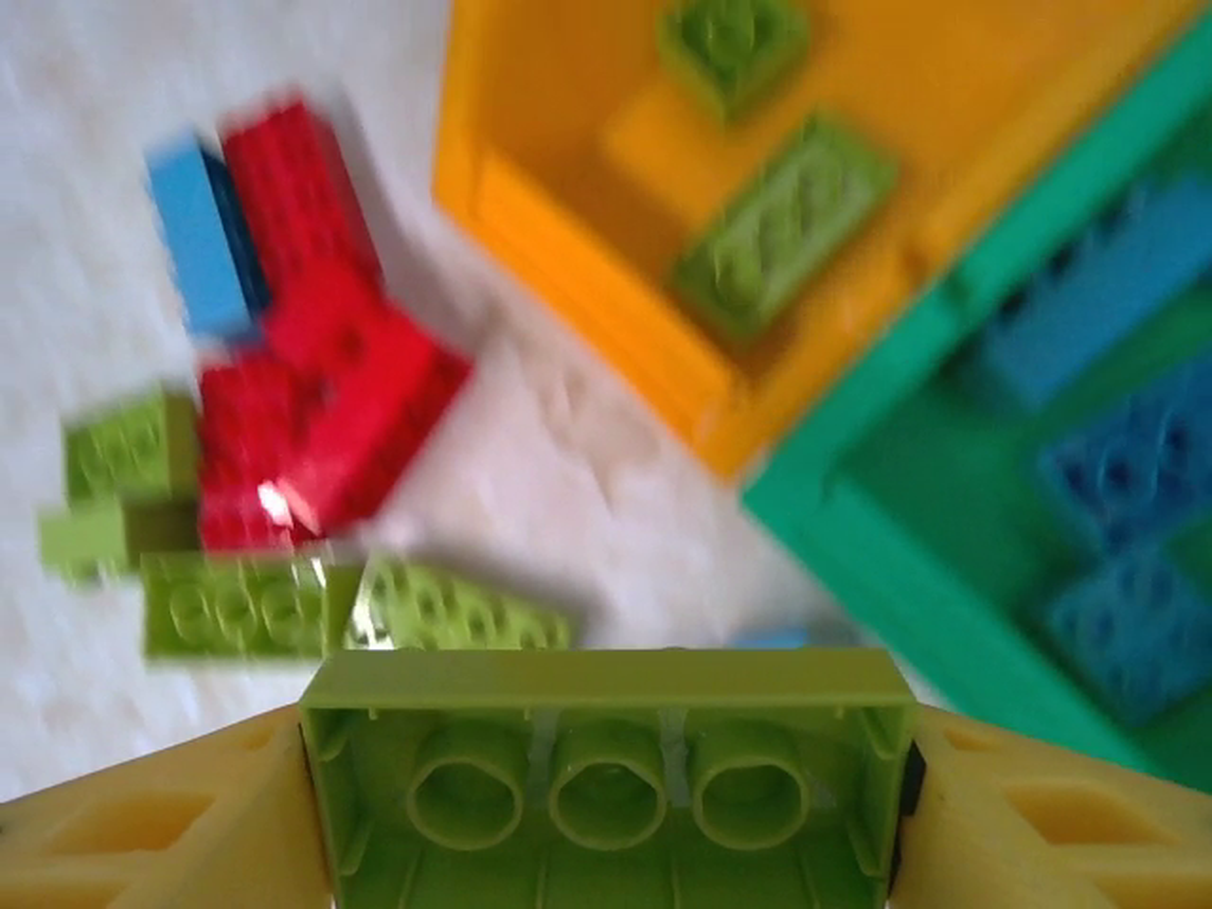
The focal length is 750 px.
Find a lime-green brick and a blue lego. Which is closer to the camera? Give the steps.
Lime-green brick: at (216, 606), depth ~ 22.7 cm
Blue lego: at (1129, 625), depth ~ 17.7 cm
Comparison: 17.7 < 22.7
Closer: blue lego
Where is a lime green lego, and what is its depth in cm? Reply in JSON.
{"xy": [485, 777], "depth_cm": 8.3}
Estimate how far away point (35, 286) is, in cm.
27.6
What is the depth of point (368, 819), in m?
0.085
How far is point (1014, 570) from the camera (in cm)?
20.2
